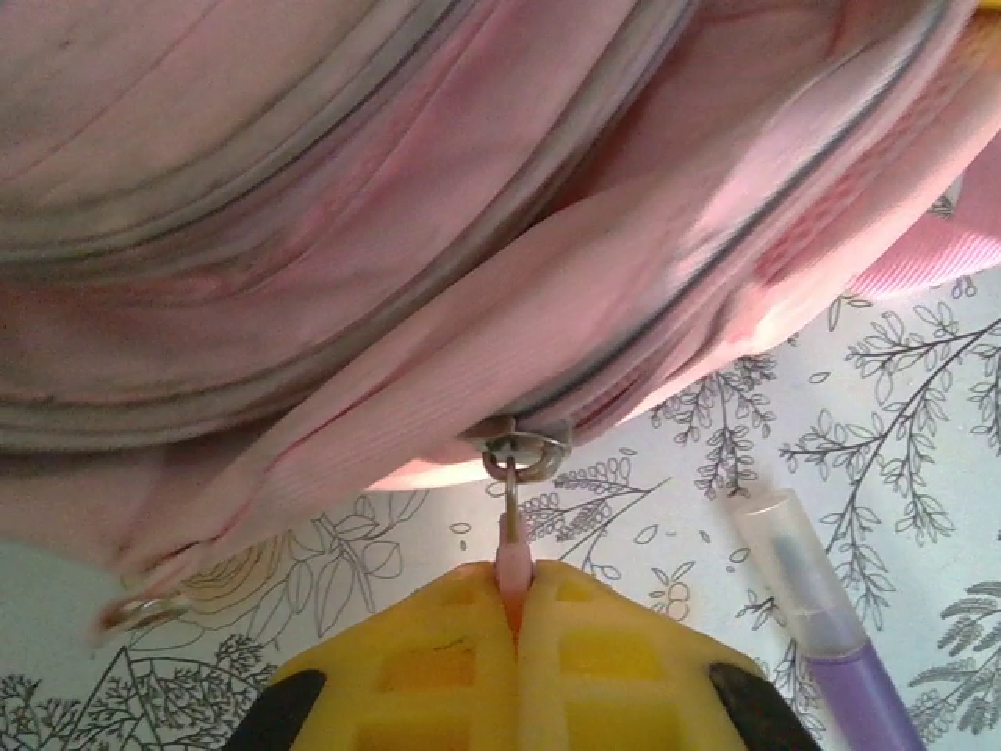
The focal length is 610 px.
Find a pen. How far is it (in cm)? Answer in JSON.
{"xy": [825, 626], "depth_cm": 13.5}
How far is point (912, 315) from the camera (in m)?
0.162
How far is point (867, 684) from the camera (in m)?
0.132
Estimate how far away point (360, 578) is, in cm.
13.9
